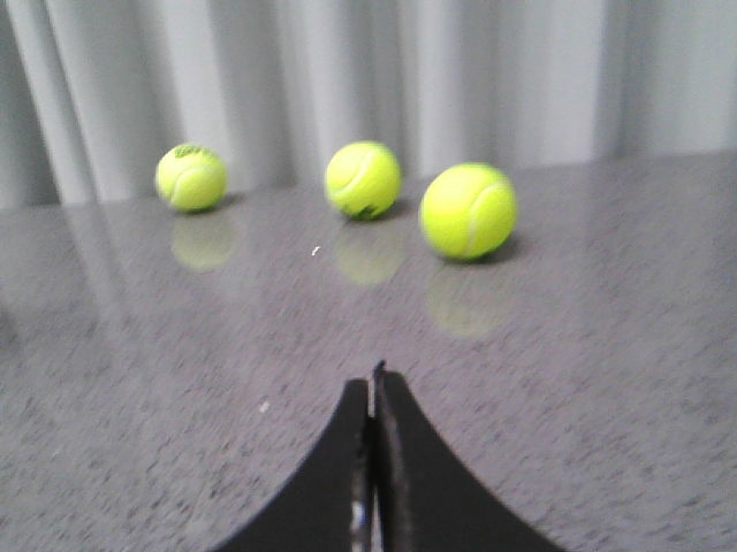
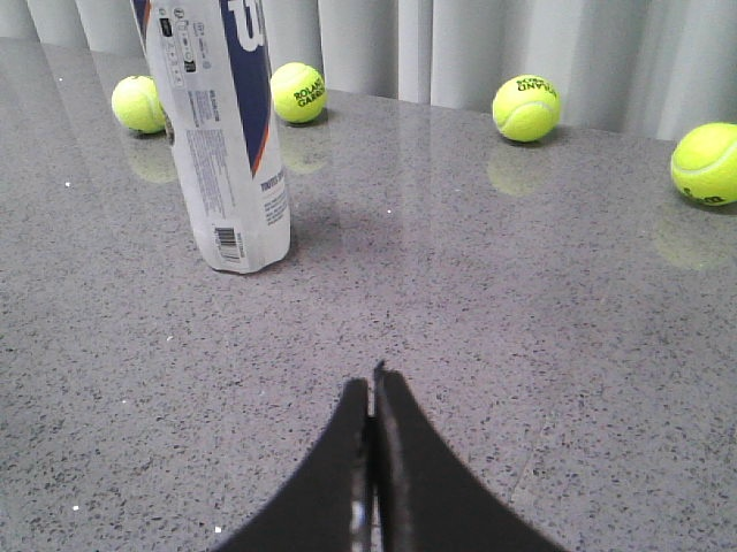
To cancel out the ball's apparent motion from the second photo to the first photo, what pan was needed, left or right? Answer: left
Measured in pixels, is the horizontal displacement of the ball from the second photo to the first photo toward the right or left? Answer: left
